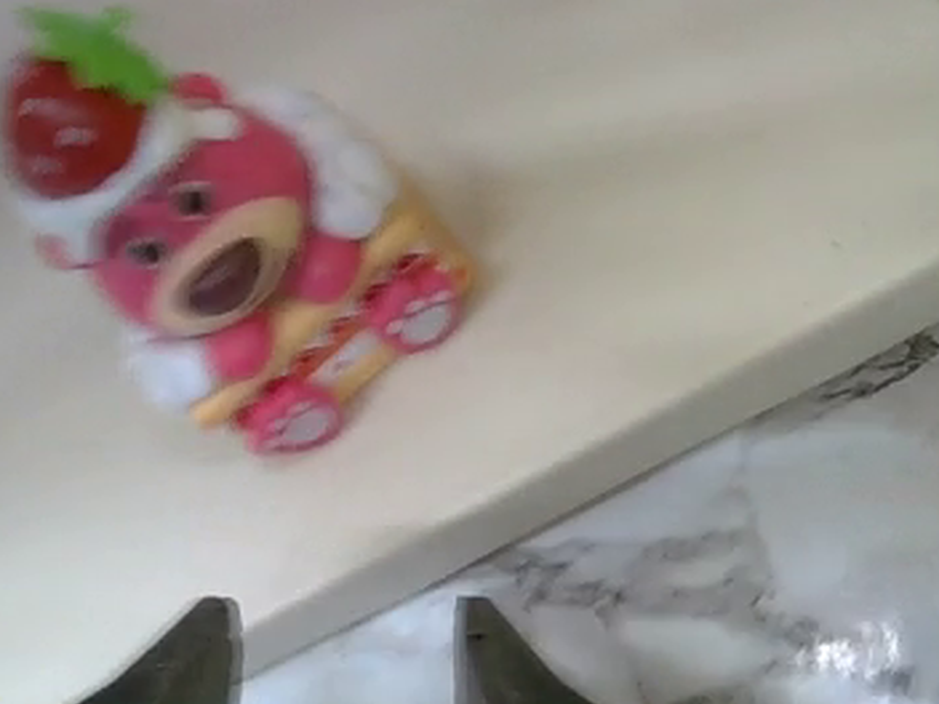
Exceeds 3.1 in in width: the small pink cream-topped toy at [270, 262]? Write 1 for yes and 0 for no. 0
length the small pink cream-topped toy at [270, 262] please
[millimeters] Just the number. 76
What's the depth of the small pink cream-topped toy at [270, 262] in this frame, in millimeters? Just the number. 150
